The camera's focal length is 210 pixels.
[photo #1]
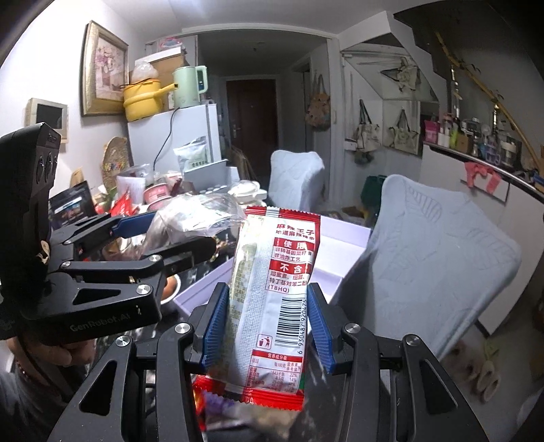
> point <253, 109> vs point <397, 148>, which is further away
point <253, 109>
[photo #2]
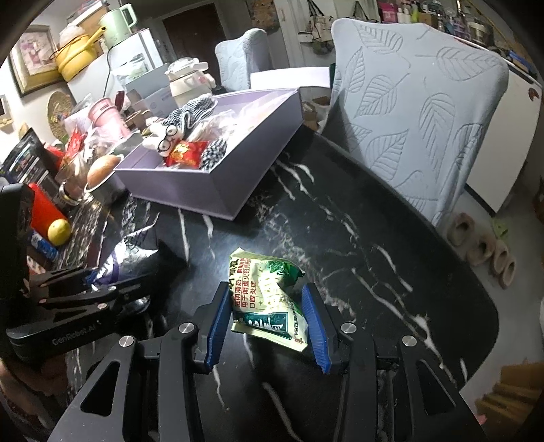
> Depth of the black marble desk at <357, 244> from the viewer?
0.16 m
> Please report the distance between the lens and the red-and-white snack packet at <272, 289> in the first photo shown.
0.11 m
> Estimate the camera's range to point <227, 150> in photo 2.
0.26 m
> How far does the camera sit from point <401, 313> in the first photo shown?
0.42 m
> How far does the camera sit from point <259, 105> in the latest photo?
0.30 m
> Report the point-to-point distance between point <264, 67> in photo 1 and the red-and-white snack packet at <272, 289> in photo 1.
3.73 m
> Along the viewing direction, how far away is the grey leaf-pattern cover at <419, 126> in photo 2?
0.29 m
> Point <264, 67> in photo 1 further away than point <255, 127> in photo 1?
no
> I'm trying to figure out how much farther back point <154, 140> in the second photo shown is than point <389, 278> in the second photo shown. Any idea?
0.14 m
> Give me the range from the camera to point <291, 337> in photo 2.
0.09 m
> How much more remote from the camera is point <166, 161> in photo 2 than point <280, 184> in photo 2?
0.05 m
